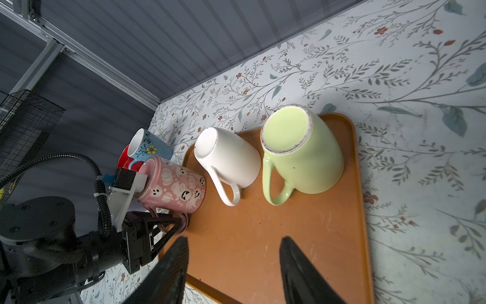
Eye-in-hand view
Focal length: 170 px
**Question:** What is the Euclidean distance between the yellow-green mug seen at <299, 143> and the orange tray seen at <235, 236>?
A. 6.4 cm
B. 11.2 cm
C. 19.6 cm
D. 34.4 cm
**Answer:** C

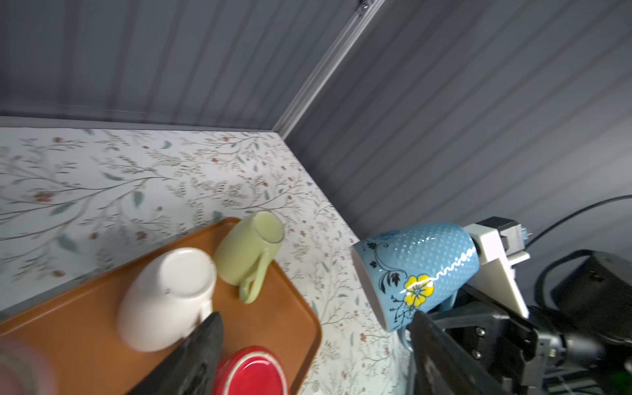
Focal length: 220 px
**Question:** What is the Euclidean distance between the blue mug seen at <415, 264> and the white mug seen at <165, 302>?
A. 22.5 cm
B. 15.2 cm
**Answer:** A

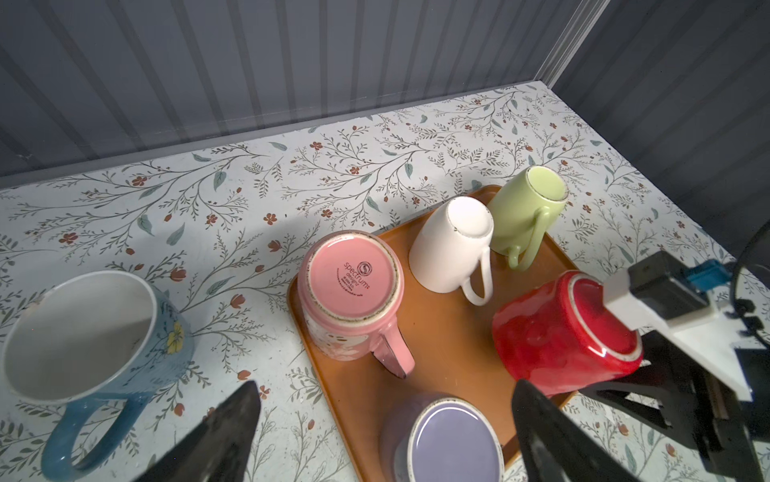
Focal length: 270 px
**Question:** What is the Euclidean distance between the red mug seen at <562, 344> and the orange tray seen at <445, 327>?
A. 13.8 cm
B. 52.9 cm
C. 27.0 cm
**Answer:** A

